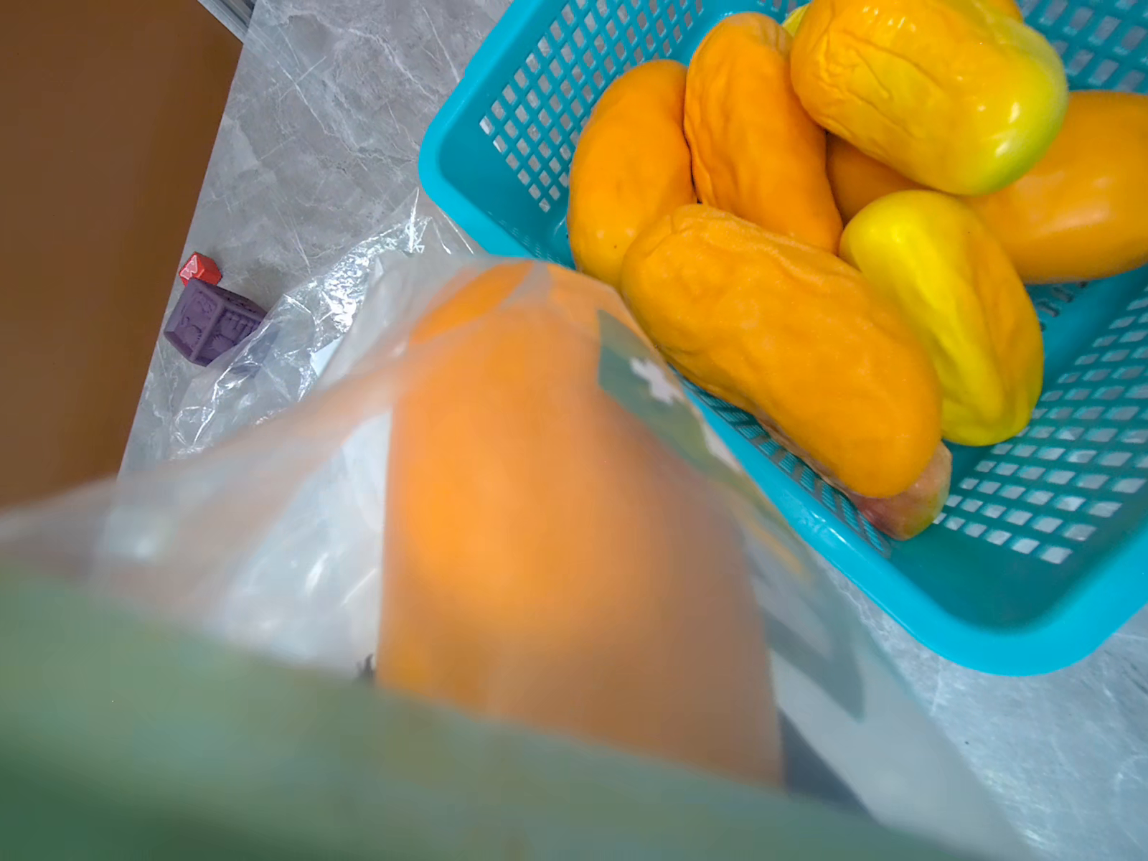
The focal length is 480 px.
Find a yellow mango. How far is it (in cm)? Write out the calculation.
Position in the image: (921, 246)
Edge pixels: (890, 195), (1022, 428)
Size in the image = √((1022 - 890)² + (428 - 195)²) = 268 px
Real size ≈ 11.6 cm
Distance from the camera = focal length × real size / size in the image = 480 × 11.6 / 268 = 20.8 cm
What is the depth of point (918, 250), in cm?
19.9
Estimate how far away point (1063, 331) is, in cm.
24.2
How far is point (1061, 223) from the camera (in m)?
0.208
